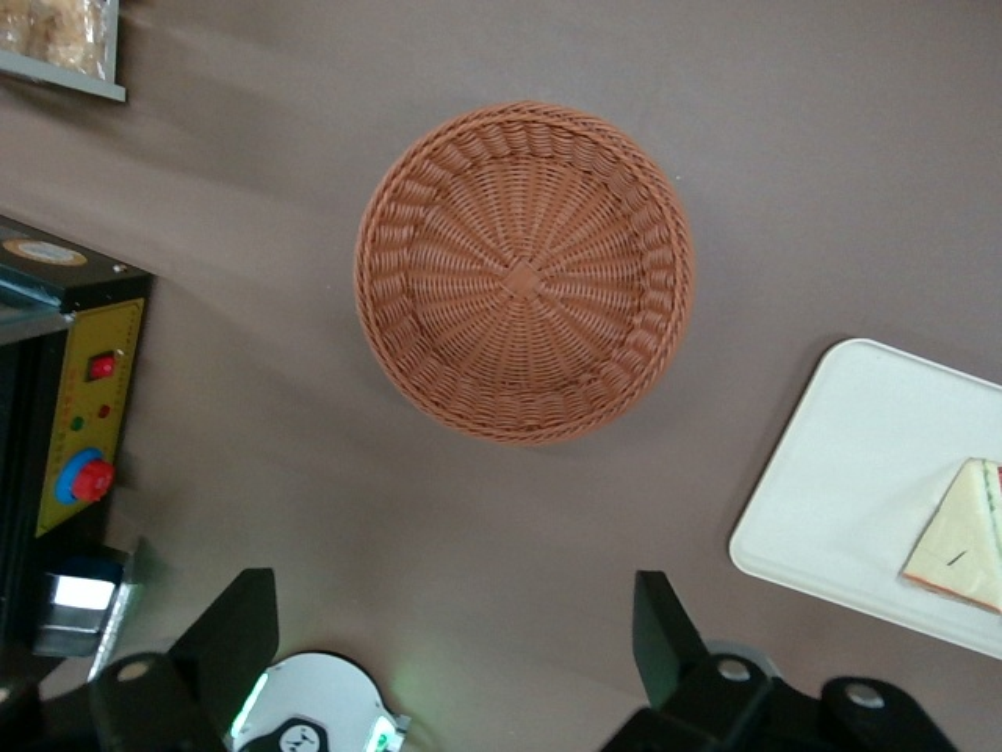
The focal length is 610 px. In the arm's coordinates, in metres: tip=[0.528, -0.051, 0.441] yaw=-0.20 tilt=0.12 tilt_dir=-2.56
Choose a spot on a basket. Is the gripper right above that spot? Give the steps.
Basket: pixel (525, 271)
Spot straight below the gripper: (528, 327)
Offset right in the picture ≈ -0.002 m
Offset up in the picture ≈ 0.053 m
Picture right, in the arm's axes = (cos(yaw), sin(yaw)) = (cos(-0.20), sin(-0.20)) = (0.980, -0.199)
Picture up, in the arm's axes = (-sin(yaw), cos(yaw)) = (0.199, 0.980)
Move = offset right × picture right + offset up × picture up = -0.002 × (0.980, -0.199) + 0.053 × (0.199, 0.980) = (0.009, 0.052) m
Target = tip + move = (0.528, -0.051) + (0.009, 0.052) = (0.537, 0.001) m
Distance to move = √(0.009² + 0.052²) = 0.053 m
Lined up (within 0.02 m)? 0.053 ≥ 0.02, so no
